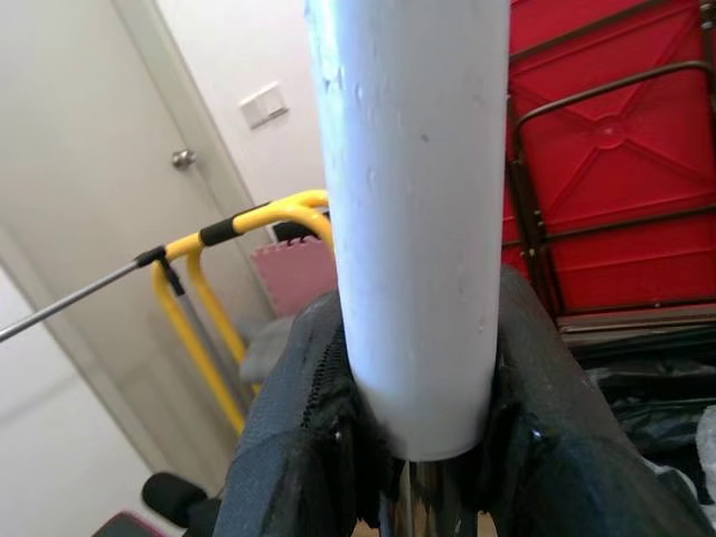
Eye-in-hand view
distance camera to the spot at pixel (x=542, y=59):
85.2 cm
the spot at pixel (x=177, y=291) camera range:
97.5 cm
direct distance the spot at pixel (x=566, y=49)–the spot at pixel (x=677, y=90):
20.3 cm
Distance (the spot at pixel (x=572, y=87), the spot at pixel (x=510, y=384)):
94.0 cm
the spot at pixel (x=431, y=105) z distance from camera:
5.6 cm
the spot at pixel (x=566, y=49) vs the spot at pixel (x=510, y=384) depth delta:
76.9 cm
the spot at pixel (x=677, y=90) depth value:
79.6 cm
depth reading for the spot at pixel (x=572, y=87):
84.9 cm
